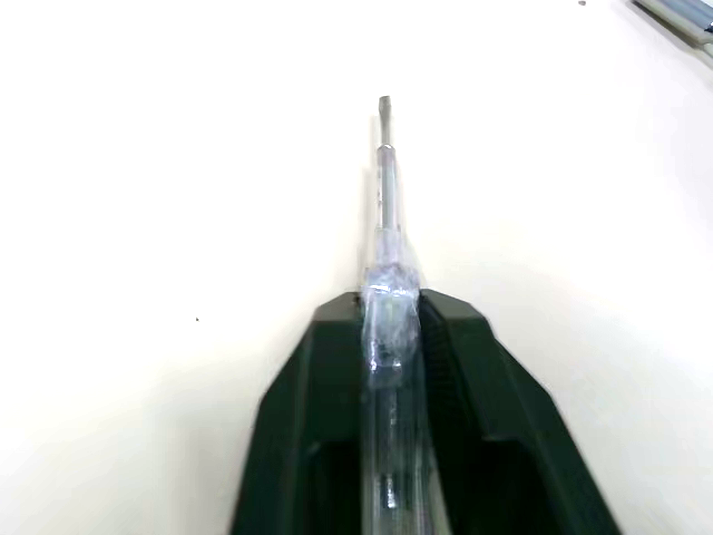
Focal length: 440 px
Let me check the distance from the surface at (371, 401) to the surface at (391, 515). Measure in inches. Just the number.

0.8

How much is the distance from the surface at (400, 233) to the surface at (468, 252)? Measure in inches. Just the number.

0.7

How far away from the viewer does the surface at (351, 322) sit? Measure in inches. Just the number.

3.1

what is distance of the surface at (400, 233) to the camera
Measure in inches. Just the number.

4.1

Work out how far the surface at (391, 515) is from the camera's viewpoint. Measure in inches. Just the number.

3.1

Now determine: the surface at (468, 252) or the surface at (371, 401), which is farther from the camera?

surface at (468, 252)

